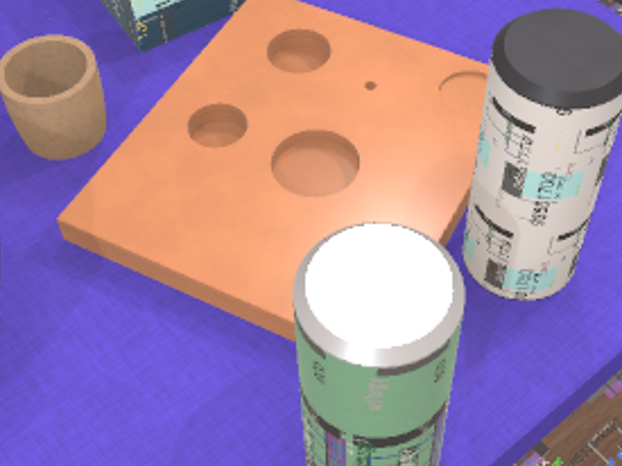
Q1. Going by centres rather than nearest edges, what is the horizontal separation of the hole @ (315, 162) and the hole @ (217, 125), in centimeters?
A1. 5.6

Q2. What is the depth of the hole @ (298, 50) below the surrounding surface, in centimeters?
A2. 1.3

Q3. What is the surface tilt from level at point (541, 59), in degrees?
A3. 0

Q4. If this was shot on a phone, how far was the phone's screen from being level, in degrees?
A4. 37

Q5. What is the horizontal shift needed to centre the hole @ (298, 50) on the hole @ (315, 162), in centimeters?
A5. 8.0

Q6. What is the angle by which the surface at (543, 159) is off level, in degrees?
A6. 90

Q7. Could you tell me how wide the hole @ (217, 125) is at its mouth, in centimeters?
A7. 3.0

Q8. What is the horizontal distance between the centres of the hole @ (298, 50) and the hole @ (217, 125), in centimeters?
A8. 6.7

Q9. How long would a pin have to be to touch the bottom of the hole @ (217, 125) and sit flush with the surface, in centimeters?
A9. 1.3

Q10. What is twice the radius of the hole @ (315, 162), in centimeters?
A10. 4.4

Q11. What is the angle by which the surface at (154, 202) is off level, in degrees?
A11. 0

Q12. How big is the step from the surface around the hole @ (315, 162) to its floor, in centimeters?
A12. 0.9

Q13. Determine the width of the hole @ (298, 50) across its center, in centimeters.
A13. 3.5

